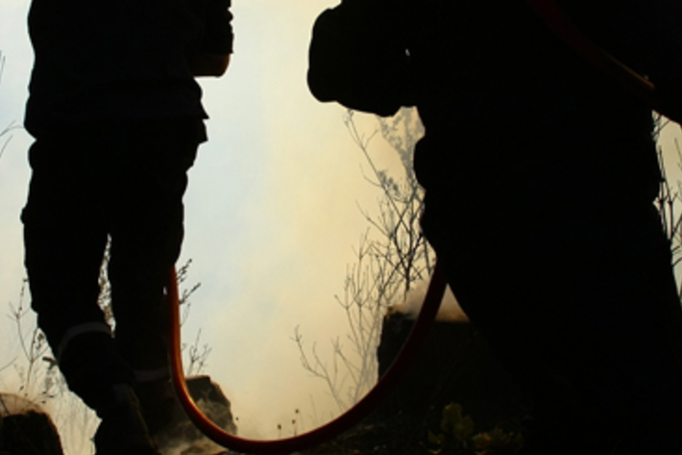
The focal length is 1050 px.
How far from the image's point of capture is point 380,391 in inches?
116

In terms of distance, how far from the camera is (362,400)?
2975 mm

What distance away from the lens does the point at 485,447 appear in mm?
3858

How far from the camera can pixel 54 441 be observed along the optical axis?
12.5 feet

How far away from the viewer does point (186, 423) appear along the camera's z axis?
4307 millimetres
